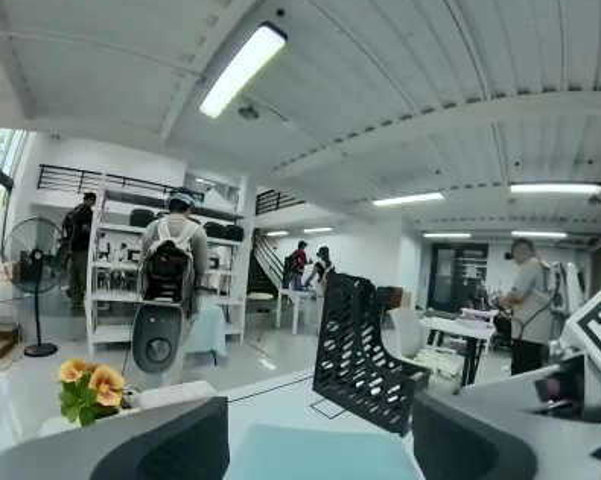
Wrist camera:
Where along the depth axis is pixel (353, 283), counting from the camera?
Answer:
Roughly 48.5 centimeters
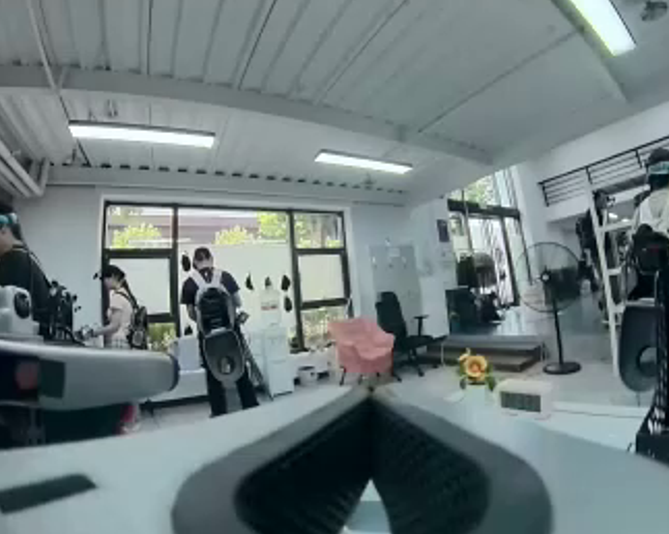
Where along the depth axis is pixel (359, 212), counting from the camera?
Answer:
Roughly 492.0 centimeters
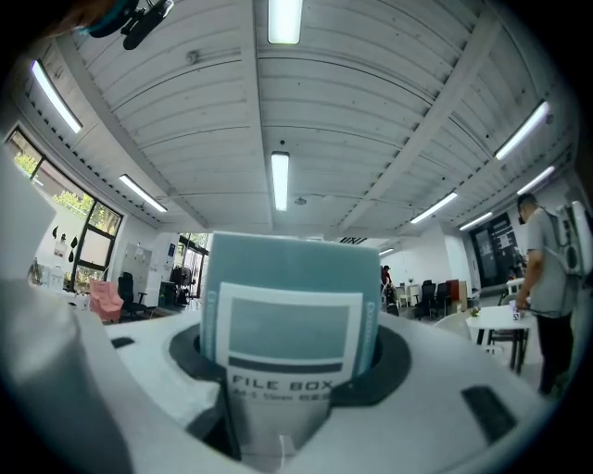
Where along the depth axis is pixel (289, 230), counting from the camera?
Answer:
Roughly 377.2 centimeters
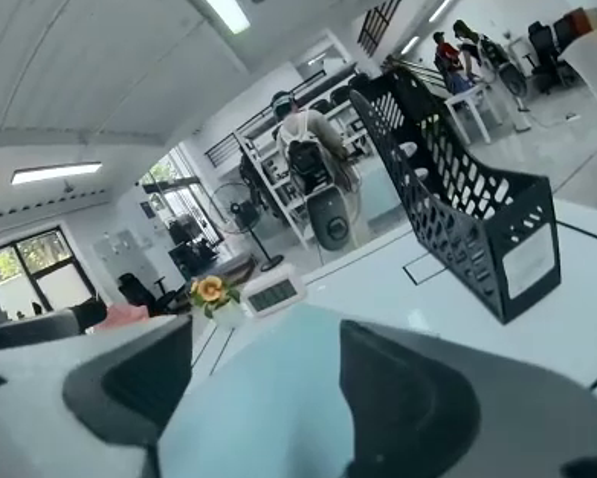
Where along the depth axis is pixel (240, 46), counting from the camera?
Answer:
Roughly 235.2 centimeters
